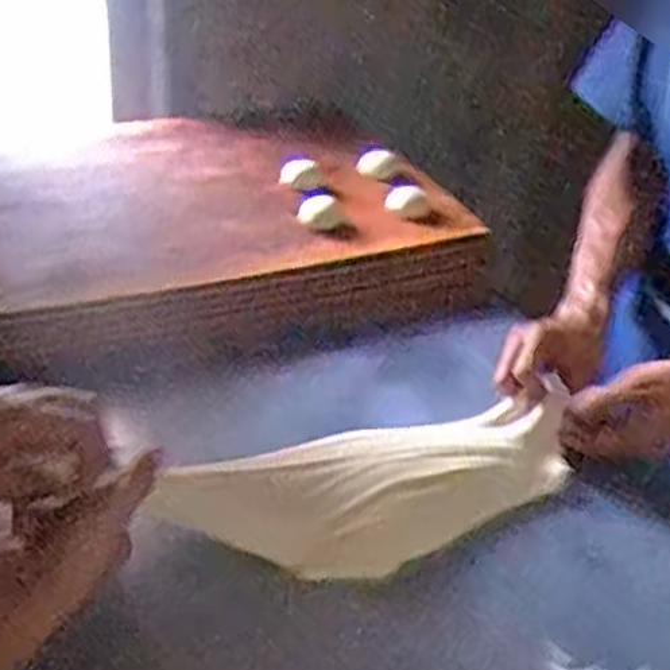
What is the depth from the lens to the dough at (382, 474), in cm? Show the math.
Edges: (144, 508), (566, 404)
Actual span across the line of sight ≈ 35.3 cm
Apparent span = √((566 − 144)² + (508 − 404)²) = 435 px
Focal length ≈ 950 px
Distance = focal length × actual span / apparent span = 950 × 35.3 / 435 = 77.1 cm
